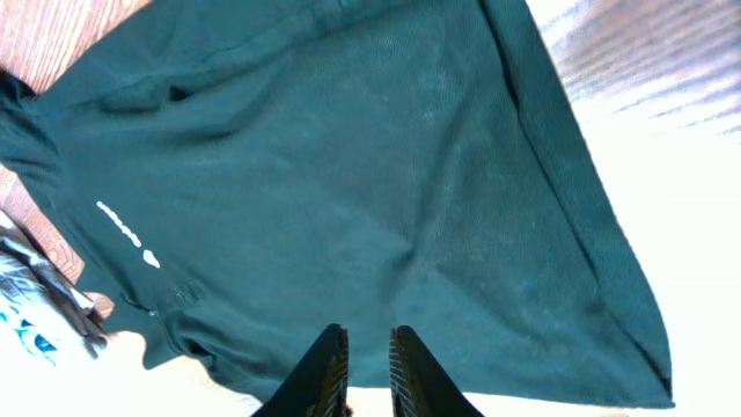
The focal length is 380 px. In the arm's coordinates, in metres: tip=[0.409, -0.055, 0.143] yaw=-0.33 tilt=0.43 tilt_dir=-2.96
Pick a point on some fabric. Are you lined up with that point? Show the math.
Fabric: at (302, 162)
Spot straight below the gripper: (467, 125)
Error right in the image ~ -0.106 m
Error up in the image ~ -0.045 m
Image right, in the arm's axes = (cos(yaw), sin(yaw)) = (cos(-0.33), sin(-0.33)) = (0.946, -0.324)
Image up, in the arm's axes = (-sin(yaw), cos(yaw)) = (0.324, 0.946)
Move = error right * image right + error up * image up = -0.106 * (0.946, -0.324) + (-0.045) * (0.324, 0.946) = (-0.115, -0.008) m
New position = tip + move = (0.409, -0.055) + (-0.115, -0.008) = (0.294, -0.063) m
Length of the move = sqrt((-0.115)**2 + (-0.008)**2) = 0.115 m
Lined up (within 0.02 m)? 0.115 >= 0.02, so no
